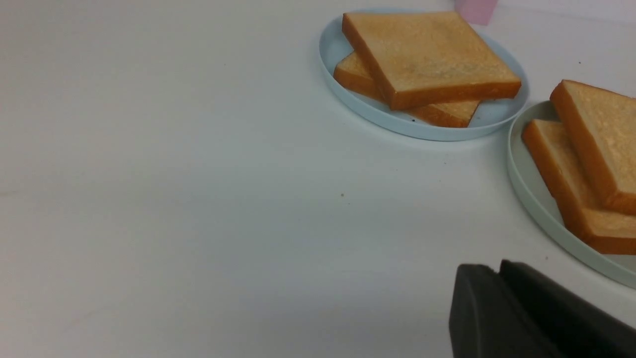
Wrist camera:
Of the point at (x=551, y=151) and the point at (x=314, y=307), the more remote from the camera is the point at (x=551, y=151).
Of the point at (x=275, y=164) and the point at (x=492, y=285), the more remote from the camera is the point at (x=275, y=164).
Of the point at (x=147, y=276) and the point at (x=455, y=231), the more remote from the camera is the point at (x=455, y=231).
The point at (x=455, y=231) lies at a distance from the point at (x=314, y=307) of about 0.11m.
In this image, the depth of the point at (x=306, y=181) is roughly 0.30m.
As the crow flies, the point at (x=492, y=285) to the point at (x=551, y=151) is 0.27m.
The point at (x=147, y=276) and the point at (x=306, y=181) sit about 0.11m from each other.
